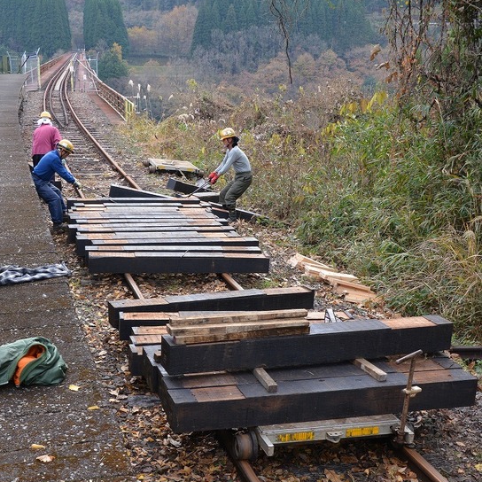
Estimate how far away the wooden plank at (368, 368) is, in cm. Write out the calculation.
Edges: (354, 359), (386, 379)
True span ≈ 28.7 cm
Span in the image = √((386 − 354)² + (379 − 359)²) = 38 px
Focal length ≈ 720 px
Depth = focal length × true span / span in the image = 720 × 28.7 / 38 = 543.8 cm
